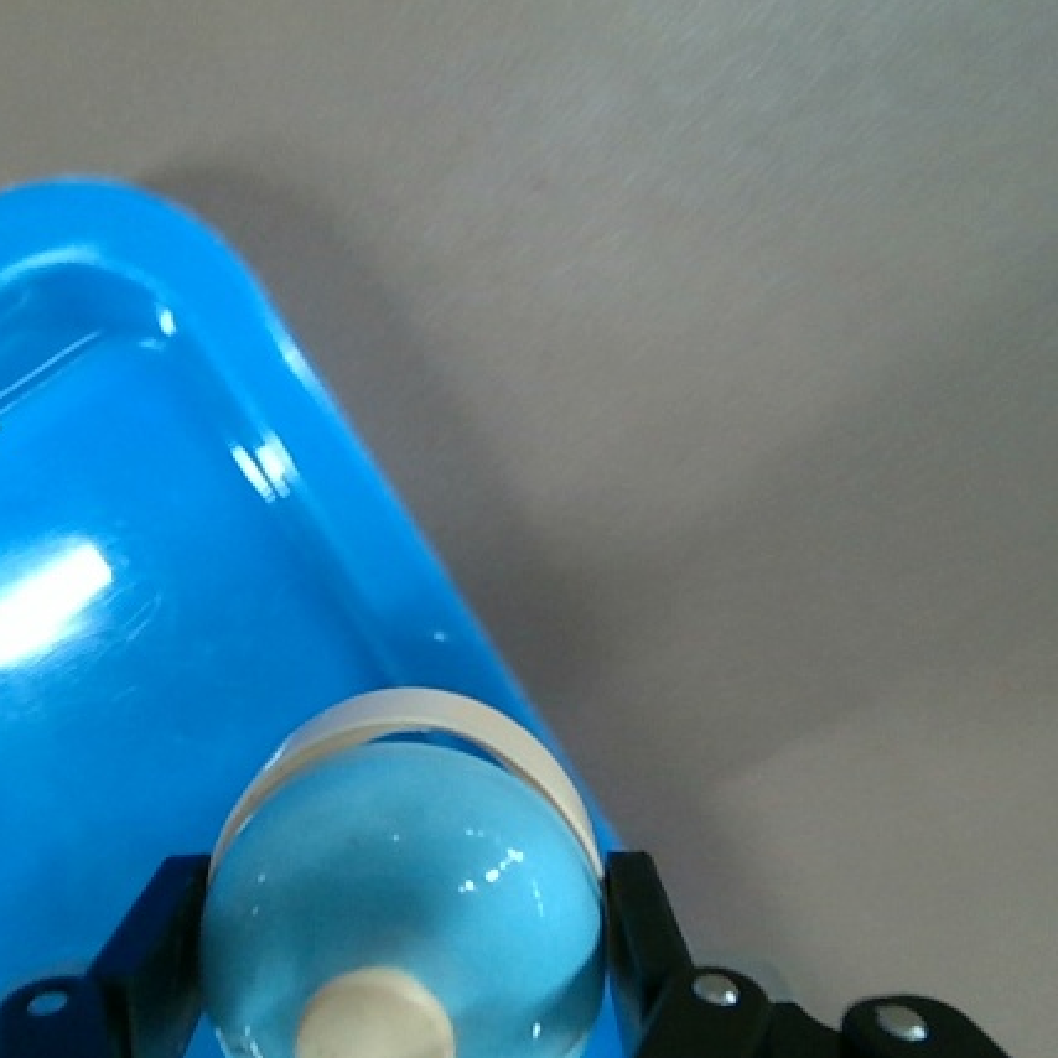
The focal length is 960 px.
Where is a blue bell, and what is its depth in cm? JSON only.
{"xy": [402, 932], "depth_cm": 12.0}
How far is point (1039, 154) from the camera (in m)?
0.186
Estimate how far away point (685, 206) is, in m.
0.189
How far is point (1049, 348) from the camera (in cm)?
19.2
